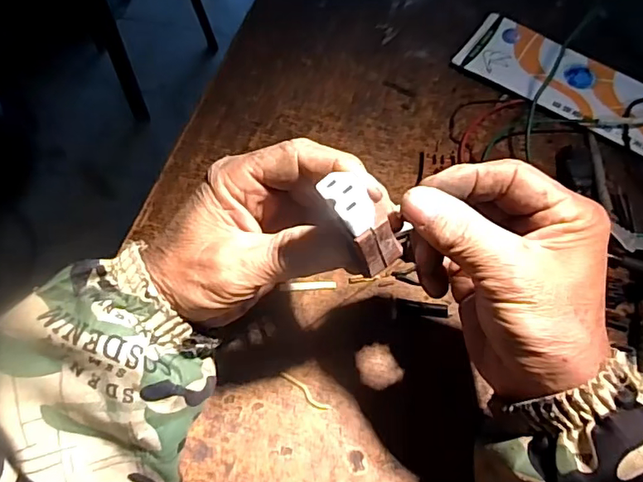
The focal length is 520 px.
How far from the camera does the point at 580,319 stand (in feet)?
0.734

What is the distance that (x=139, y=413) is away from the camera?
0.255m

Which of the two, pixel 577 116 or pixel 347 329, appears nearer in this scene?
pixel 347 329

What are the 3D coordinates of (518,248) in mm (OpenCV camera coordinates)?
(89, 3, 232)

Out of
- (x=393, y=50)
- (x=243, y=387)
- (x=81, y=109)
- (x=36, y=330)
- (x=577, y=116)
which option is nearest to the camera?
(x=36, y=330)

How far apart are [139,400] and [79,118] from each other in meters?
1.590

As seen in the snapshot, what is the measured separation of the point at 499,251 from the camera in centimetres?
22.9

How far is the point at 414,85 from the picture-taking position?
477 mm

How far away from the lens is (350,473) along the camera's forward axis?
0.320m

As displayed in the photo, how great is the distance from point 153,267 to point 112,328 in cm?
3.5

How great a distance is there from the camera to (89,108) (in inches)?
65.08

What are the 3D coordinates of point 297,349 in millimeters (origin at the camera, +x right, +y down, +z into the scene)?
(-16, 76, 361)

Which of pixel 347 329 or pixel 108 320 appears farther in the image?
pixel 347 329

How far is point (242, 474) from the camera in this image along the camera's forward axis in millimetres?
319

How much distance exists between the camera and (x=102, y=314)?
0.818ft

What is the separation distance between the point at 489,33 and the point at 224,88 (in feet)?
0.852

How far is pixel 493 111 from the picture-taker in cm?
46.5

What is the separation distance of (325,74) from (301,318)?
9.38 inches

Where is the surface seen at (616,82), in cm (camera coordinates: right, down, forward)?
(27.0, -14.5, 47.4)

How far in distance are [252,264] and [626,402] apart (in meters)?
0.178

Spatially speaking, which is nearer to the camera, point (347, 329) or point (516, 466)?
point (516, 466)

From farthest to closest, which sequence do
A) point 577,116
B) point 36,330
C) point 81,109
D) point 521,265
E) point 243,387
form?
point 81,109
point 577,116
point 243,387
point 36,330
point 521,265

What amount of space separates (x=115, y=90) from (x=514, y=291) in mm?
1695
